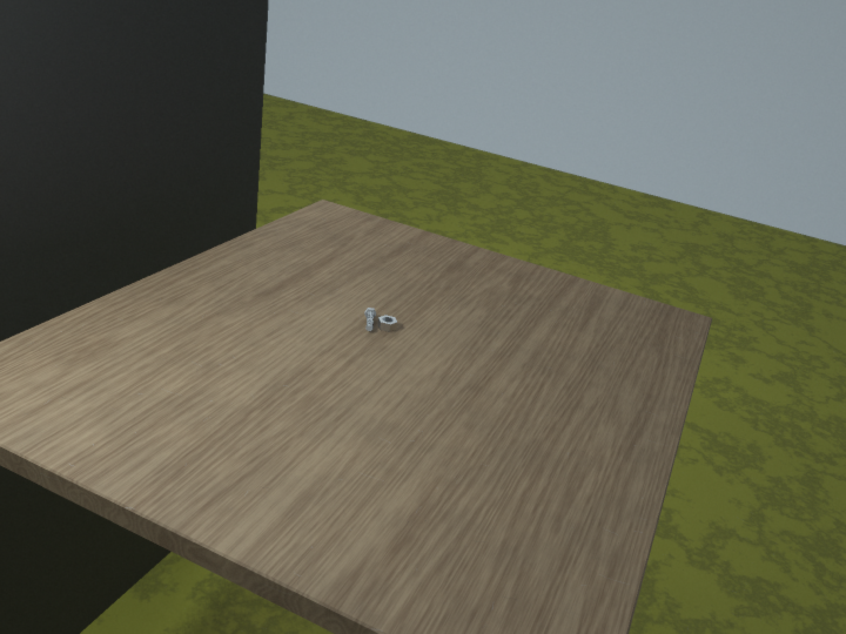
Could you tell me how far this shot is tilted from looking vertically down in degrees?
63

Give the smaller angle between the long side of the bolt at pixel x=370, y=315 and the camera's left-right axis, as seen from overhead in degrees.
88

